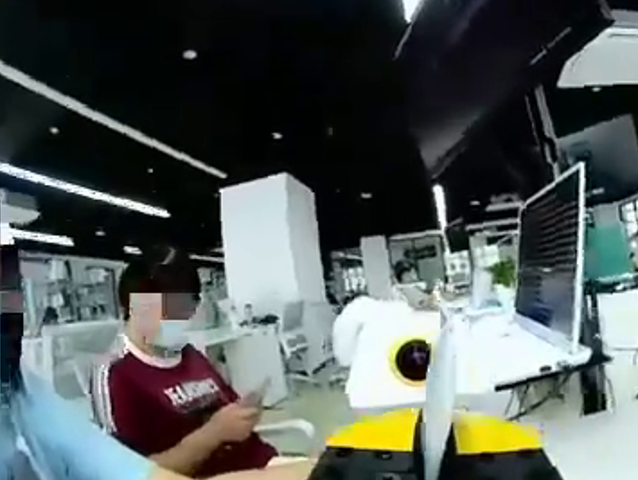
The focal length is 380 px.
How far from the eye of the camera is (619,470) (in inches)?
9.01

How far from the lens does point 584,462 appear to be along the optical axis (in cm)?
27.1

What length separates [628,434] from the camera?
0.28m

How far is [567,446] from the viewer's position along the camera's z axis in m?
0.32

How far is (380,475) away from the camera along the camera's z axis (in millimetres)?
73
